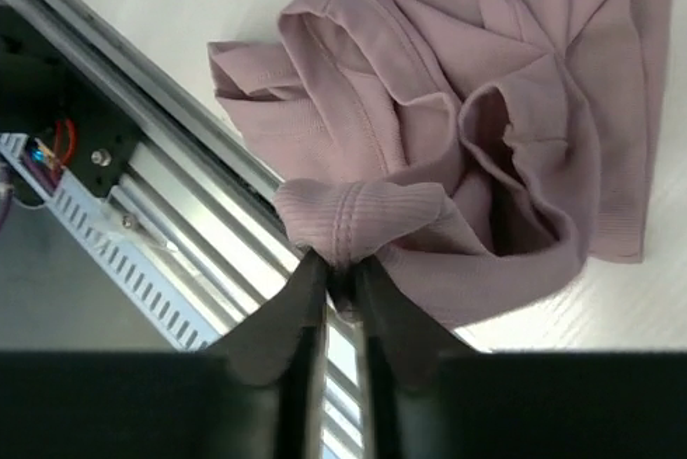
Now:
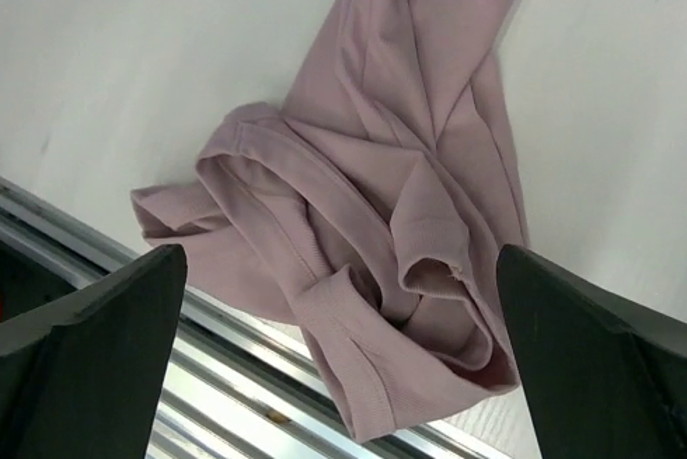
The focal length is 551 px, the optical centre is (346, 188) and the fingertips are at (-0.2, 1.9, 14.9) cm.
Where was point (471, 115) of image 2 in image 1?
[622, 20]
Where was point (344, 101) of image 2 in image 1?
out of view
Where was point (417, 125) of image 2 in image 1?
[548, 20]
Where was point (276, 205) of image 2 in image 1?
[363, 85]
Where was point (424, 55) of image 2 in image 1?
out of view
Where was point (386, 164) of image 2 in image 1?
[496, 61]
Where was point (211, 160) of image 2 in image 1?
[296, 18]
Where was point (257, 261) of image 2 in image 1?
[328, 142]
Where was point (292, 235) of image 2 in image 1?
[374, 120]
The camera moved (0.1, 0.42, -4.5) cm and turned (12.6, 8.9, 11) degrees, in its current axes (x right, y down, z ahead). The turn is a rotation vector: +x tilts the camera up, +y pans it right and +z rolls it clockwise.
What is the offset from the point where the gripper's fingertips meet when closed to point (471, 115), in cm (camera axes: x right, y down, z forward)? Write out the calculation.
Same point in image 1: (622, 20)
Lens distortion: small, but the parallax is too slight for a reliable depth
Depth: about 34.7 cm
Right of the camera = (x - centre x) * depth / focal length = (471 - 346) * 34.7 / 551 = 7.9 cm
Down from the camera = (y - centre y) * depth / focal length = (115 - 188) * 34.7 / 551 = -4.6 cm
From the fingertips = (right, down, depth) - fingertips = (7.9, -4.6, 34.7) - (-0.2, 1.9, 14.9) = (8.1, -6.5, 19.8) cm
Between the fingers? no
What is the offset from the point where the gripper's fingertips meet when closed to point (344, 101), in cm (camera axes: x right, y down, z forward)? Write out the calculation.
Same point in image 1: out of view, so can't triangulate
Depth: about 37.0 cm
Right of the camera = (x - centre x) * depth / focal length = (344 - 346) * 37.0 / 551 = -0.1 cm
Down from the camera = (y - centre y) * depth / focal length = (101 - 188) * 37.0 / 551 = -5.8 cm
From the fingertips = (right, down, depth) - fingertips = (-0.1, -5.8, 37.0) - (-0.2, 1.9, 14.9) = (0.1, -7.7, 22.1) cm
Between the fingers? no
